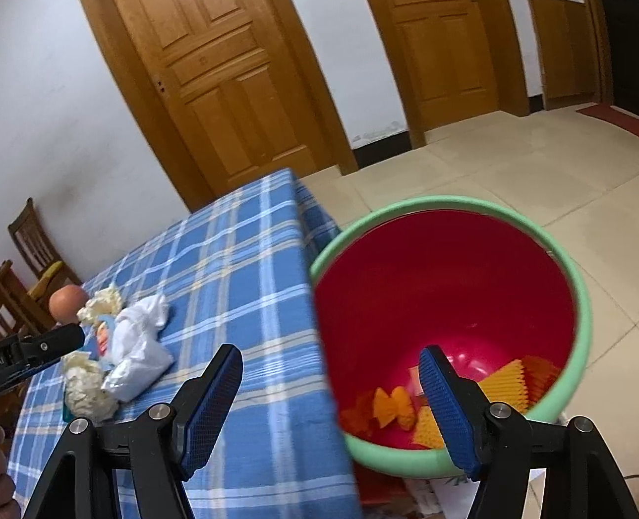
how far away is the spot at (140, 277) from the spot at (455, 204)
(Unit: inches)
Estimated: 16.3 inches.

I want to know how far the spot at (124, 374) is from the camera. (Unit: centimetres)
I'd say 20.2 centimetres.

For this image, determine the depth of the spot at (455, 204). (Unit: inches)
It's roughly 10.6 inches from the lens.

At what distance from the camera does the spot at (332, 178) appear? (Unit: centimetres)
The spot at (332, 178) sits about 172.0 centimetres away.

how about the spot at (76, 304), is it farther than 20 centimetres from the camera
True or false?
True

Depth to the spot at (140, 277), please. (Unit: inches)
The depth is 15.3 inches.

